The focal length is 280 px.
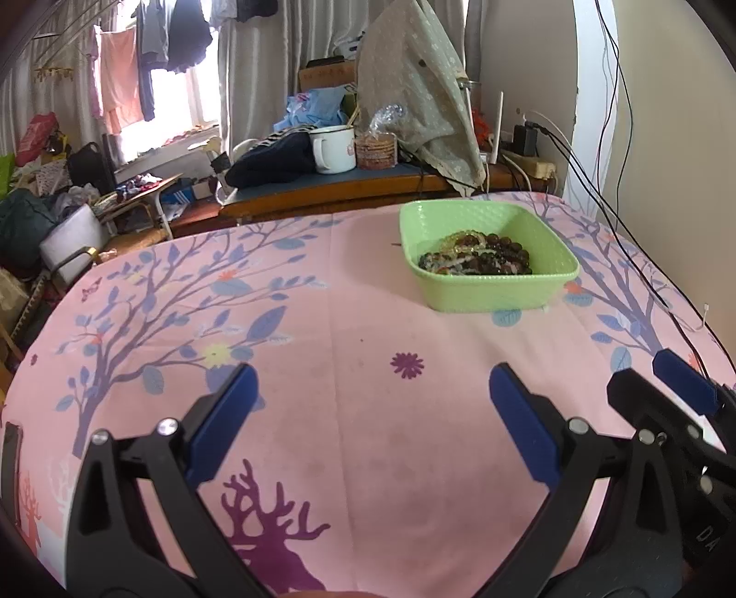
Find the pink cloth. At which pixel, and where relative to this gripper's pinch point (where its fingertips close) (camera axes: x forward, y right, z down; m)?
[359,322], offset (0.127, -0.011, -0.005)

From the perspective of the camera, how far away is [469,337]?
232 mm

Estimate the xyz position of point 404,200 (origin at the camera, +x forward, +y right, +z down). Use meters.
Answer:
(0.499, 0.059, -0.165)

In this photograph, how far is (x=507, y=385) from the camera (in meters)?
0.093

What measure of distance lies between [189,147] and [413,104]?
3.674 feet

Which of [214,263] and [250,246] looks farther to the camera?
[250,246]

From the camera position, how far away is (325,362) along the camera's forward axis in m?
0.224

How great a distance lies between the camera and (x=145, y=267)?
378 millimetres

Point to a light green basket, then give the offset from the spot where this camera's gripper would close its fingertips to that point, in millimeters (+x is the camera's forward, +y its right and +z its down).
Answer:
(538, 230), offset (162, 200, -106)

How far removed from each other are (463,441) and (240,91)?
5.733 feet

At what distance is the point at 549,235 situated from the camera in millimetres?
272

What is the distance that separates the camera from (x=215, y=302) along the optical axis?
29.2cm

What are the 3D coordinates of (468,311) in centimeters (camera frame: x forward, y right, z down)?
(25.4, 9.1, 2.0)

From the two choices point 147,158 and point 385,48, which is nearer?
point 385,48

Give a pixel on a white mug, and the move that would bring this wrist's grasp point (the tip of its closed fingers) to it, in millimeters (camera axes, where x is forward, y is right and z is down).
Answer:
[334, 150], offset (342, -69, -292)

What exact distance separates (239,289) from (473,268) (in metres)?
0.266

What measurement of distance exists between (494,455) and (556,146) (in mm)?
549

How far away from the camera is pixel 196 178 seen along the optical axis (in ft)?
5.204

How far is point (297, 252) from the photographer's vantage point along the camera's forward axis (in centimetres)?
37.0
